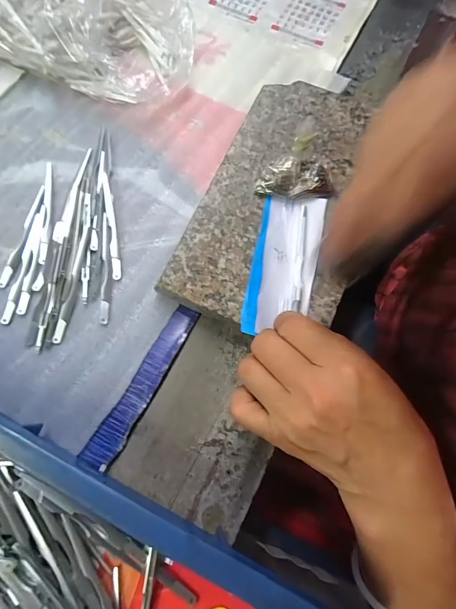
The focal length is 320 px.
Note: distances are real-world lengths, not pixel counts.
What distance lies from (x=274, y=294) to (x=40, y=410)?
19.8 cm

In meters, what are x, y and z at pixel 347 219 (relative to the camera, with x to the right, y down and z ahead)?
(0.049, -0.036, 0.145)

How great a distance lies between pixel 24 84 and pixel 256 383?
0.380m

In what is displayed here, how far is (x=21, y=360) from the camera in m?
0.241

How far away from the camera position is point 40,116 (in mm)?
308

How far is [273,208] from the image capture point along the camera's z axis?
0.274 metres

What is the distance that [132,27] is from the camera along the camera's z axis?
13.22 inches

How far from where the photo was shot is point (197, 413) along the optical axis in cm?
25.1

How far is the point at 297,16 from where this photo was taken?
385mm

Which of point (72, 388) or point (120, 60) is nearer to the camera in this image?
point (72, 388)

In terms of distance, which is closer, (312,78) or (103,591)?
(103,591)

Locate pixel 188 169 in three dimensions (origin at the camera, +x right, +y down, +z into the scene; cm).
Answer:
(-4.1, -13.2, 31.1)

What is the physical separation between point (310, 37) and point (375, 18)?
0.079 m

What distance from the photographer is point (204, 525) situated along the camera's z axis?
234mm

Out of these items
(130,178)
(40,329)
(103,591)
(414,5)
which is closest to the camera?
(103,591)

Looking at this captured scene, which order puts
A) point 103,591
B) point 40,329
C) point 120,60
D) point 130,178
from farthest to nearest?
point 120,60, point 130,178, point 40,329, point 103,591

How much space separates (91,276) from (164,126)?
0.173 metres

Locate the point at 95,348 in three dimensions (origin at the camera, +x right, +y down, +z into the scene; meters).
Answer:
(-0.111, 0.036, 0.253)

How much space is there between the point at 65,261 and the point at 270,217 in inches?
7.02

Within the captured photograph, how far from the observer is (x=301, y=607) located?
0.533ft

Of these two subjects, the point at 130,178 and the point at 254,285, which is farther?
the point at 130,178

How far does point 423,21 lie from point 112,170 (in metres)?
0.401

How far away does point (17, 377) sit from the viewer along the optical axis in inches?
9.29
